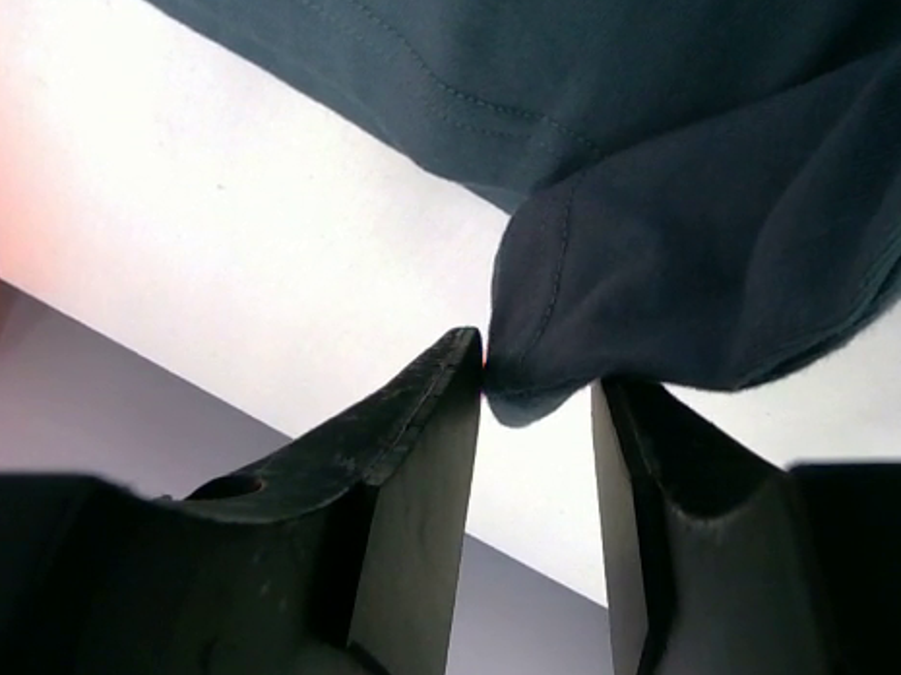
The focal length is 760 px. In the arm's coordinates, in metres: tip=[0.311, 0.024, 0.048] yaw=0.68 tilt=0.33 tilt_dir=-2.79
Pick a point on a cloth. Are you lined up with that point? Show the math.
Cloth: at (750, 33)
Spot straight below the gripper: (536, 345)
Error right in the picture ≈ 0.028 m
Error up in the picture ≈ 0.057 m
Picture right, in the arm's axes = (cos(yaw), sin(yaw)) = (cos(0.68), sin(0.68)) = (0.778, 0.629)
Picture up, in the arm's axes = (-sin(yaw), cos(yaw)) = (-0.629, 0.778)
Move = error right × picture right + error up × picture up = 0.028 × (0.778, 0.629) + 0.057 × (-0.629, 0.778) = (-0.014, 0.062) m
Goal = tip + move = (0.311, 0.024) + (-0.014, 0.062) = (0.297, 0.086) m
Length of the move = √((-0.014)² + 0.062²) = 0.064 m
Lined up (within 0.02 m)? 0.064 ≥ 0.02, so no
